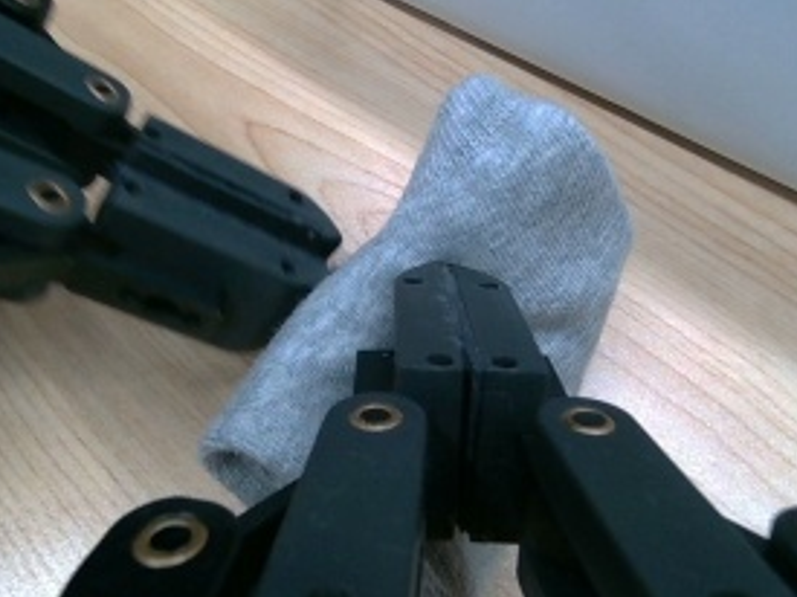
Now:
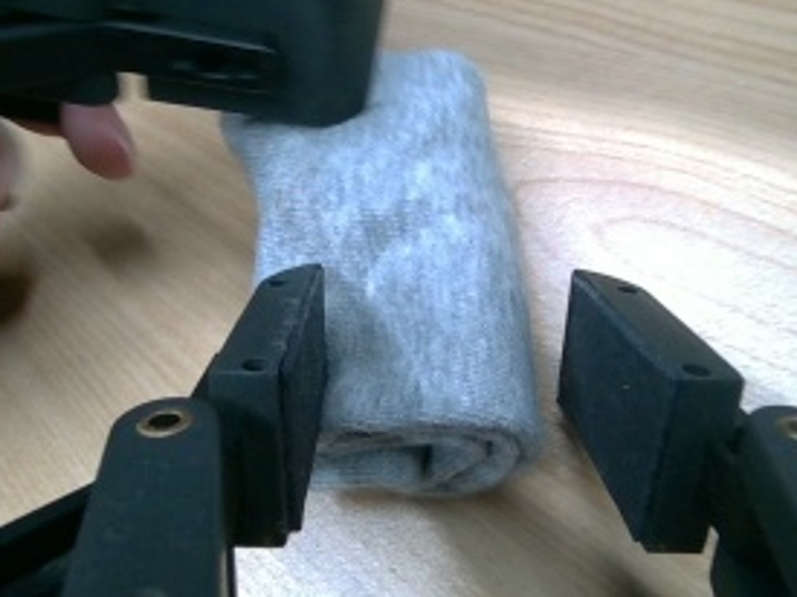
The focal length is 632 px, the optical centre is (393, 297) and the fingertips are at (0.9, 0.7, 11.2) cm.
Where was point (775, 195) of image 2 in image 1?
[690, 350]
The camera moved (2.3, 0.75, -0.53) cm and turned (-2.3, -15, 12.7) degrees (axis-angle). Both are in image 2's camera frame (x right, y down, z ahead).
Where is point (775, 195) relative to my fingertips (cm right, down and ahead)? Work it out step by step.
Match in image 1: (690, 350)
Lens distortion: small
Corrected for the turn = (690, 350) rotated by (2.3, 15, -12.7) degrees = (928, 233)
Disparity in x = 928 − 775 = 153 px
Pixels from centre = 928 − 393 = 535 px
Depth = (focal length × move right − pixels from centre × move ahead) ÷ disparity = (632 × 2.3 − 535 × (-0.53)) ÷ 153 = (1453.6 − (-283.55)) ÷ 153 = 1737.15 ÷ 153 = 11.4 cm
Right of the camera = (x − centre x) × depth ÷ focal length = (775 − 393) × 11.4 ÷ 632 = 6.9 cm
Down from the camera = (y − centre y) × depth ÷ focal length = (195 − 297) × 11.4 ÷ 632 = -1.8 cm
From the fingertips = (right, down, depth) − fingertips = (6.9, -1.8, 11.4) − (0.9, 0.7, 11.2) = (6.0, -2.5, 0.2) cm
Is that point where the fingertips would close? no
